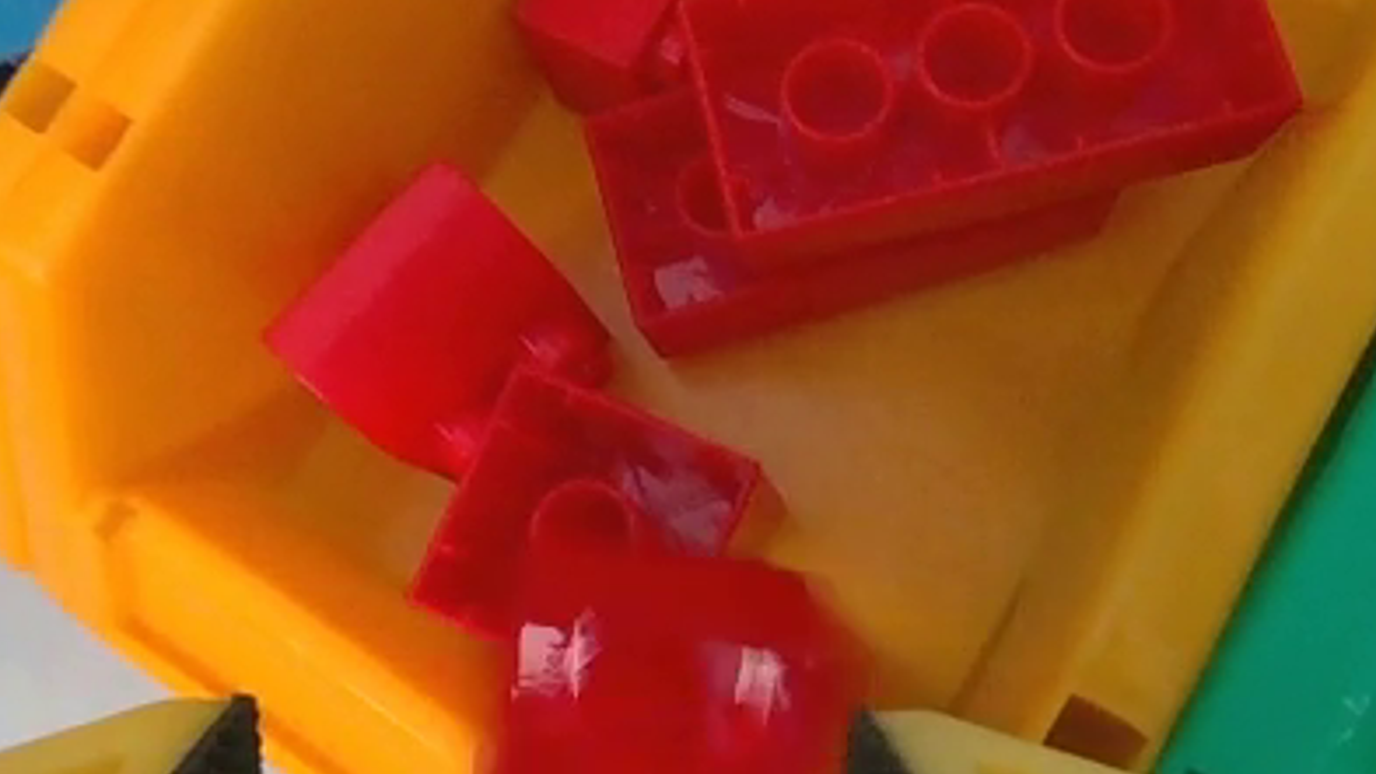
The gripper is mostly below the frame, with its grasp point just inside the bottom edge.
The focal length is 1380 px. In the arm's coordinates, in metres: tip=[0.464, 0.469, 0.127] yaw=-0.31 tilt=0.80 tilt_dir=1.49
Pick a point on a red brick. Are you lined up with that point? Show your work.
Red brick: at (652, 740)
Spot straight below the gripper: (651, 753)
Offset right in the image ≈ 0.000 m
Offset up in the image ≈ 0.001 m
Image right, in the arm's axes = (cos(yaw), sin(yaw)) = (cos(-0.31), sin(-0.31)) = (0.952, -0.305)
Image up, in the arm's axes = (-sin(yaw), cos(yaw)) = (0.305, 0.952)
Move = offset right × image right + offset up × image up = 0.000 × (0.952, -0.305) + 0.001 × (0.305, 0.952) = (0.000, 0.001) m
New position = tip + move = (0.464, 0.469) + (0.000, 0.001) = (0.464, 0.470) m
Distance to move = √(0.000² + 0.001²) = 0.001 m
Lined up (within 0.02 m)? 0.001 < 0.02, so yes
